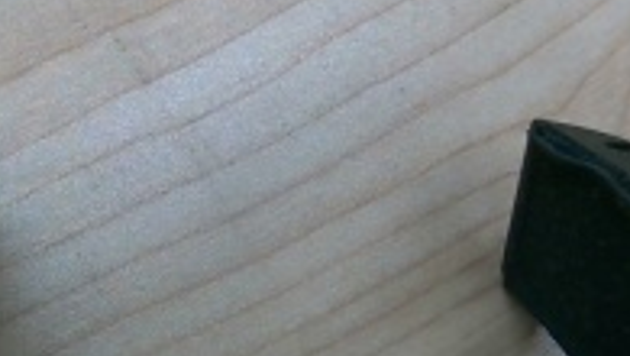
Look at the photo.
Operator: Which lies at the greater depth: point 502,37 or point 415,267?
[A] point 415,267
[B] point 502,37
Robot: [B] point 502,37
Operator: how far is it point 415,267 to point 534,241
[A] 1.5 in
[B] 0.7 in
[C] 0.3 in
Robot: [B] 0.7 in
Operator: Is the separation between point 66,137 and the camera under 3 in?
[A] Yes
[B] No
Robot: [B] No
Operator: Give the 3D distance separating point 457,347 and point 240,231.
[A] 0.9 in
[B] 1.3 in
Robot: [B] 1.3 in
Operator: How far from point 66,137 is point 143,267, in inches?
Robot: 1.0 in
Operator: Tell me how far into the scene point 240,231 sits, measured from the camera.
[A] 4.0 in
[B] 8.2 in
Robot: [A] 4.0 in
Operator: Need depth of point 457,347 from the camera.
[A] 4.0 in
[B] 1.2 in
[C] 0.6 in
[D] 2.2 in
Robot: [A] 4.0 in
